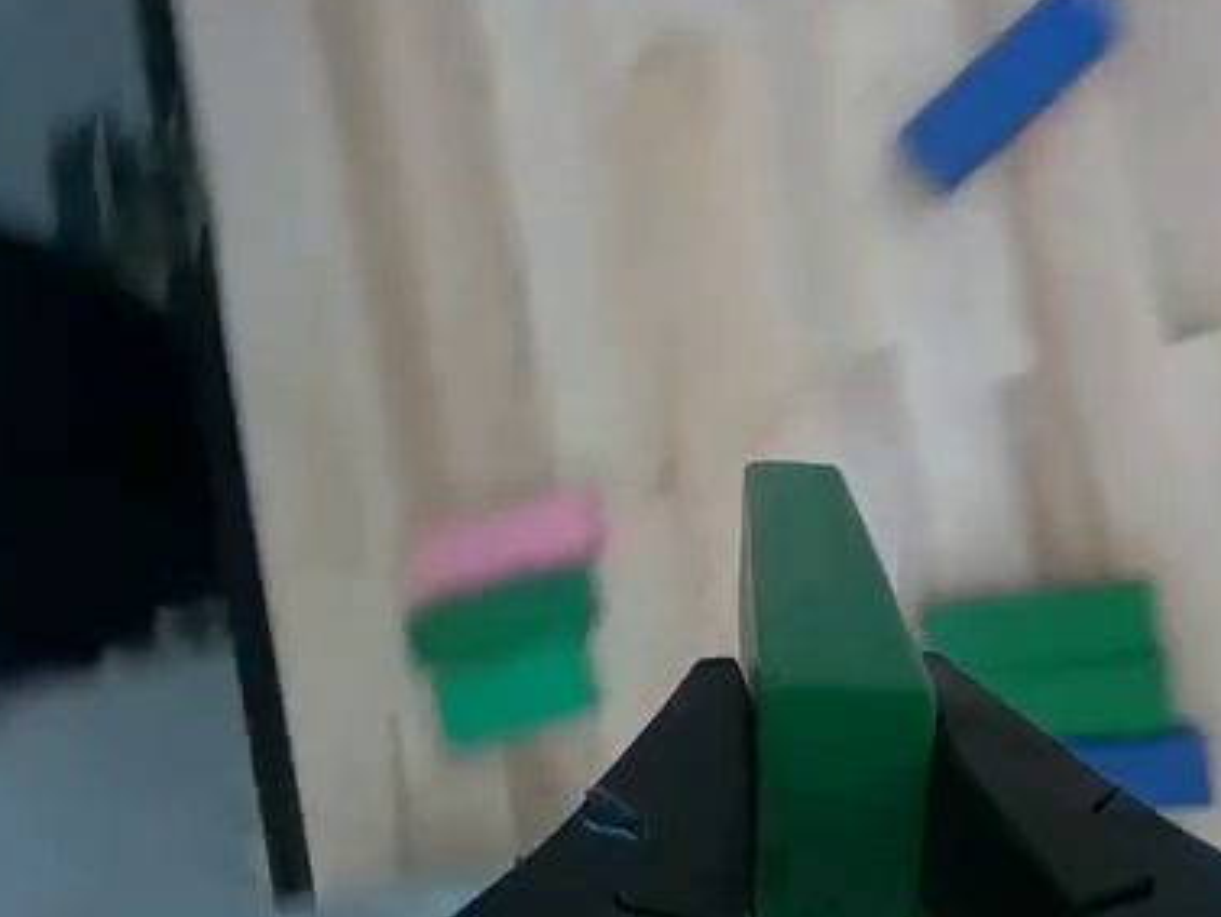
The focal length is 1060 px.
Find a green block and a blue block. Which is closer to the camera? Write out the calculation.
Green block: pixel (840, 675), depth ≈ 9.0 cm
Blue block: pixel (1054, 40), depth ≈ 33.7 cm
Comparison: 9.0 < 33.7
Closer: green block
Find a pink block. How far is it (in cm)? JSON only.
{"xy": [536, 539], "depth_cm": 39.9}
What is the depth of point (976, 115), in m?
0.343
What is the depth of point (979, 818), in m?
0.075
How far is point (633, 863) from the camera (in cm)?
6.5
